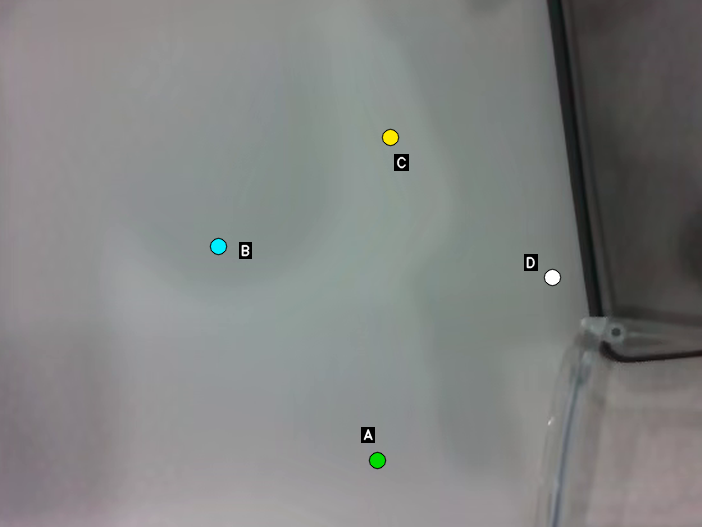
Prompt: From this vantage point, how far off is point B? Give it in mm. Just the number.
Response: 264

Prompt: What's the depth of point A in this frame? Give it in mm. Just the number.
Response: 245

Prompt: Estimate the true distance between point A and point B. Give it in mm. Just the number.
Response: 88

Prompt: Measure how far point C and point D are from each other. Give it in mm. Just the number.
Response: 71

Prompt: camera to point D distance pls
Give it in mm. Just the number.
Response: 246

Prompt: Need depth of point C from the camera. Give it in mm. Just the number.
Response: 261

